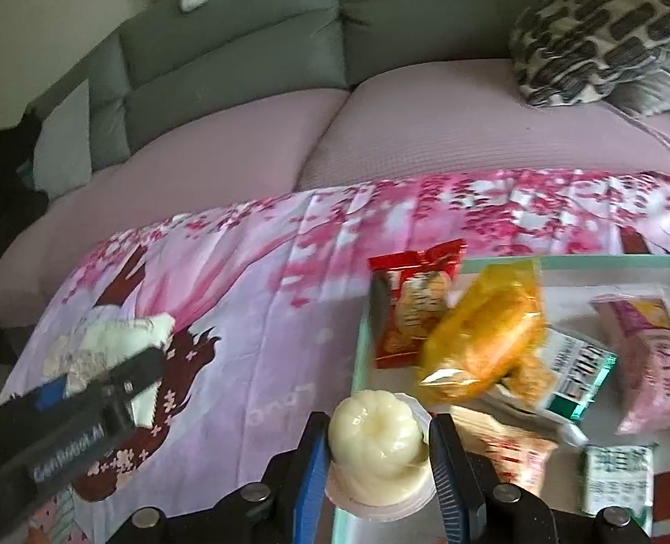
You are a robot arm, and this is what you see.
* **the cream jelly cup observed depth:** 3.8 inches
* **distance from the pink cartoon cloth at (248, 335) to the point at (620, 74):** 23.7 inches
* **the point at (594, 408) camera range:** 6.7 inches
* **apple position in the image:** Can't see any apple
* **red packet visible:** Yes
* **yellow bag position in the image:** (480, 337)
